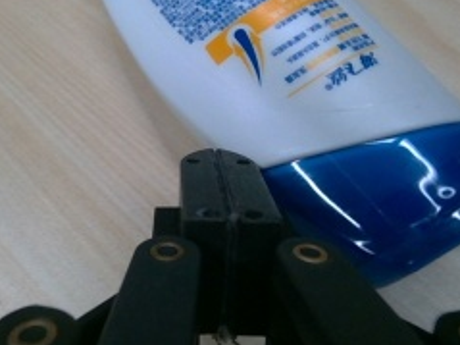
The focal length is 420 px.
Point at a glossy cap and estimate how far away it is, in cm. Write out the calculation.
Location: (397, 197)
Edges: (389, 138), (422, 265)
Size in the image = sqrt((422 - 389)^2 + (265 - 138)^2) = 131 px
True size ≈ 3.1 cm
Distance = focal length * true size / size in the image = 420 * 3.1 / 131 = 9.9 cm
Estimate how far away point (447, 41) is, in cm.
13.6
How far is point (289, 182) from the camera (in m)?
0.088
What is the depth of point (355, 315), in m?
0.055
